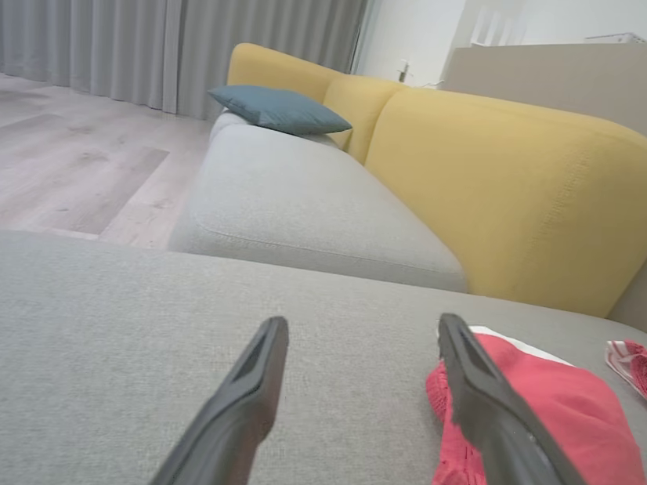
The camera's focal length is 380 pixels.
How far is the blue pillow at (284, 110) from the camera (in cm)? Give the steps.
Actual size ≈ 65.8 cm
Edge pixels: (209, 92), (350, 127)
Size in the image = sqrt((350 - 209)^2 + (127 - 92)^2) = 145 px
Depth = focal length * actual size / size in the image = 380 * 65.8 / 145 = 172.4 cm
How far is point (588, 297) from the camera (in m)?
0.784
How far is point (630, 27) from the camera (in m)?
1.184
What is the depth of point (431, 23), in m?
1.964
